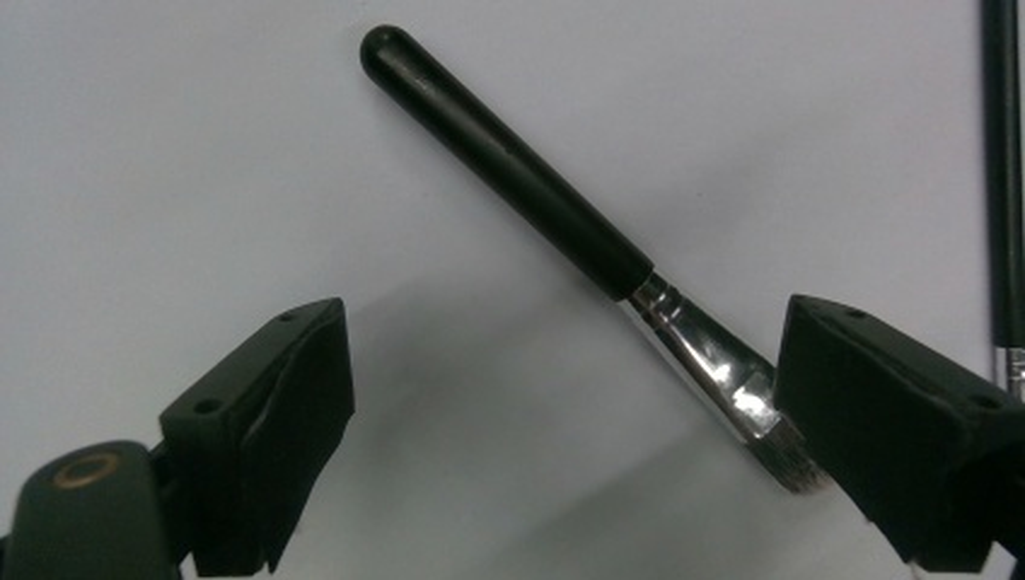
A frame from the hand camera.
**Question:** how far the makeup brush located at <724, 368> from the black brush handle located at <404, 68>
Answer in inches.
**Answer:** 3.6 in

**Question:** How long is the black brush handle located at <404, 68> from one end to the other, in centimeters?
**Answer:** 7.4 cm

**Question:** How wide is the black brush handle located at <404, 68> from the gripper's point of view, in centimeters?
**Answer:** 1.1 cm

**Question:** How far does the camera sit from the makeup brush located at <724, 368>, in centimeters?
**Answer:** 11.6 cm

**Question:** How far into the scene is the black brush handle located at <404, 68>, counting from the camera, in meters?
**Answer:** 0.103 m

